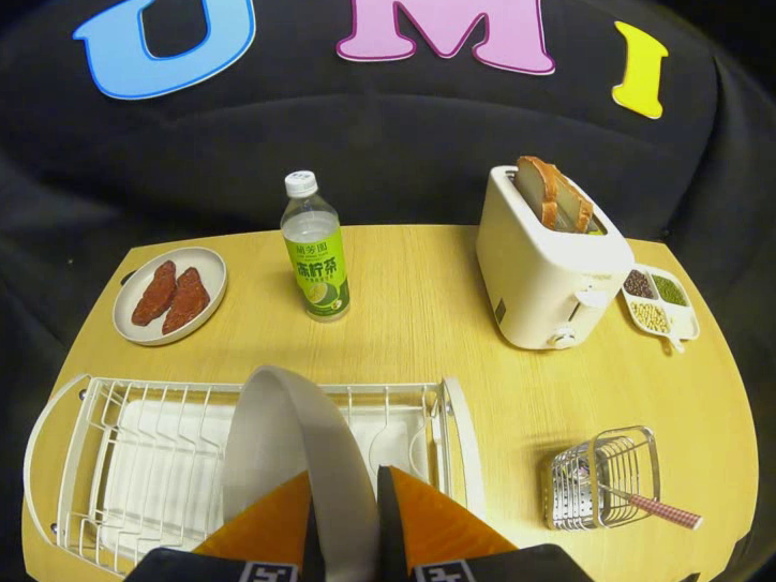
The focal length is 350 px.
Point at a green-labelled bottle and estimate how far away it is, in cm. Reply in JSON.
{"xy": [313, 247], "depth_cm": 34.6}
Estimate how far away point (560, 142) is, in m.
0.459
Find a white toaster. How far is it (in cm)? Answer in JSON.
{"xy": [552, 268], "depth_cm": 28.7}
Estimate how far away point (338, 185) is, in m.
0.557
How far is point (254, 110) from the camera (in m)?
0.416
